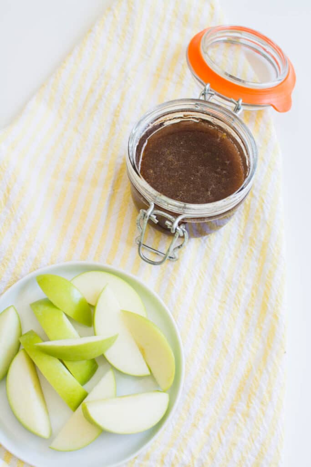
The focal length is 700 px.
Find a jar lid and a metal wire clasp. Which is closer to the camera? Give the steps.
Jar lid: at (242, 66), depth ≈ 56.4 cm
Metal wire clasp: at (170, 225), depth ≈ 46.9 cm
Comparison: 46.9 < 56.4
Answer: metal wire clasp
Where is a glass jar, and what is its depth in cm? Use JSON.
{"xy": [210, 114], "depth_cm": 50.3}
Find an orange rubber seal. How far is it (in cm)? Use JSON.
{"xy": [236, 90], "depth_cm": 52.8}
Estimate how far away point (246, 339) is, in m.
0.51
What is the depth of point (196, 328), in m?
0.51
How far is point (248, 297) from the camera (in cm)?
51.5
